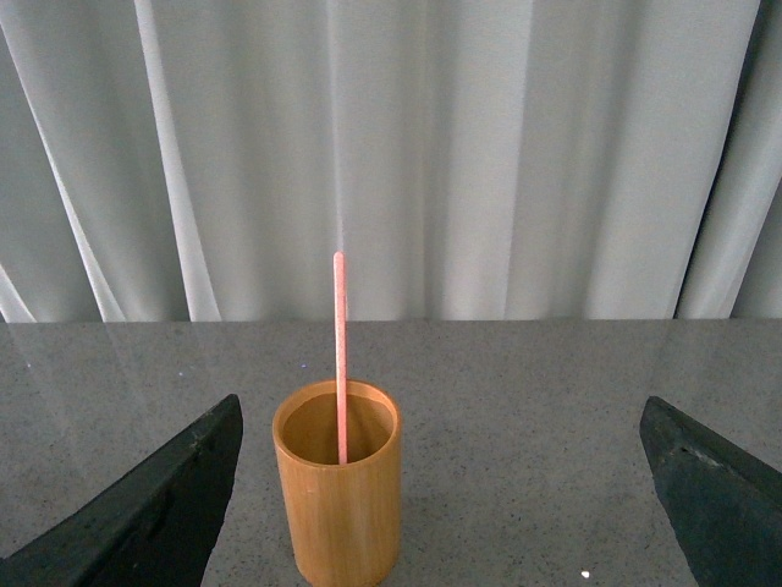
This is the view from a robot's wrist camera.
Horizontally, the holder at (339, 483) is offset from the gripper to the left.
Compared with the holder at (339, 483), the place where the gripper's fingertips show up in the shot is higher.
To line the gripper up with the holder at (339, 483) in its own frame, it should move 3.9 cm to the left and 16.5 cm down.
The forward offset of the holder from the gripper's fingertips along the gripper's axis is 11.6 cm.
